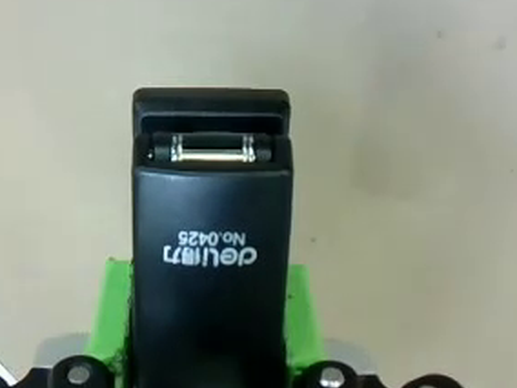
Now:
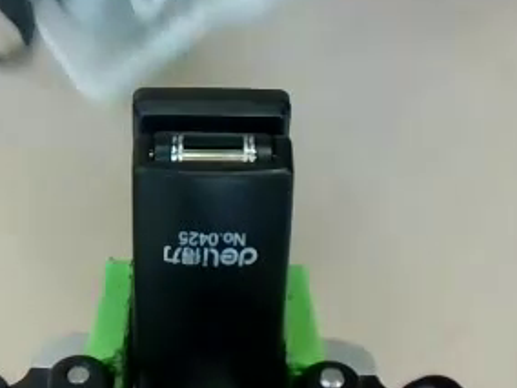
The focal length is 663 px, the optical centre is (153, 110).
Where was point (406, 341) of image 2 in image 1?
[479, 217]
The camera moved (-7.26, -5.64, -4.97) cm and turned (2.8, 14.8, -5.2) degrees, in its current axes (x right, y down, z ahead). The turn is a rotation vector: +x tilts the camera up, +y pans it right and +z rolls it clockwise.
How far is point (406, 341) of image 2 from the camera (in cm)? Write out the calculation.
Same point in image 1: (479, 217)
Lens distortion: too large to triangulate
Depth by eye ≈ 31.8 cm
